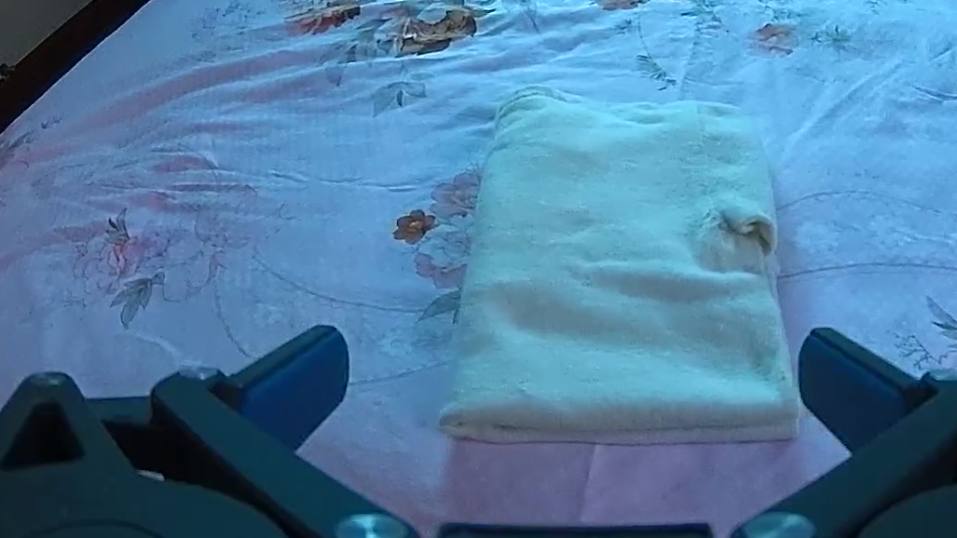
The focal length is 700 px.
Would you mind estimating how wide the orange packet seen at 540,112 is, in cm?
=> Not found
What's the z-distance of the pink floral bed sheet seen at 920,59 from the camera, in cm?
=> ~62.9cm
